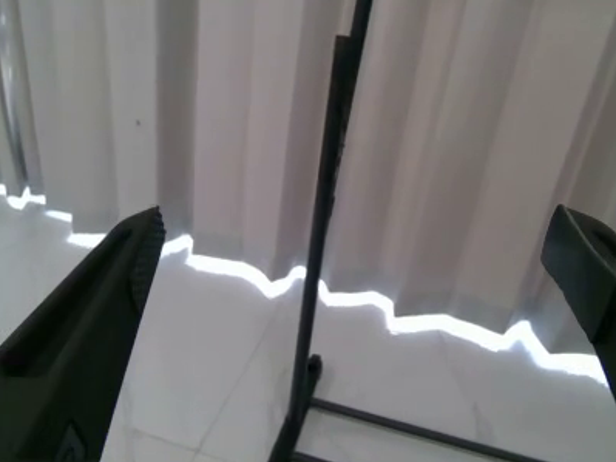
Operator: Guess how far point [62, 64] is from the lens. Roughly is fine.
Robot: The range from the camera to point [62, 64] is 120 centimeters.
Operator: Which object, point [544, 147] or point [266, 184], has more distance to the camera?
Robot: Between point [544, 147] and point [266, 184], the more distant from the lens is point [266, 184].
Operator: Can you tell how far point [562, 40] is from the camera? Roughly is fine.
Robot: Along the camera's viewing axis, point [562, 40] is 93 centimeters out.
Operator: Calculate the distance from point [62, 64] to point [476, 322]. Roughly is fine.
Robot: The distance separating point [62, 64] and point [476, 322] is roughly 116 centimeters.
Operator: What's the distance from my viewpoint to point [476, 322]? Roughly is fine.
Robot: Along the camera's viewing axis, point [476, 322] is 121 centimeters out.
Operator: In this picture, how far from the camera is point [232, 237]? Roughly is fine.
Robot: Along the camera's viewing axis, point [232, 237] is 133 centimeters out.
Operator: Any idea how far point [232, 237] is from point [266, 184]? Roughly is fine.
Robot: The distance from point [232, 237] to point [266, 184] is 20 centimeters.
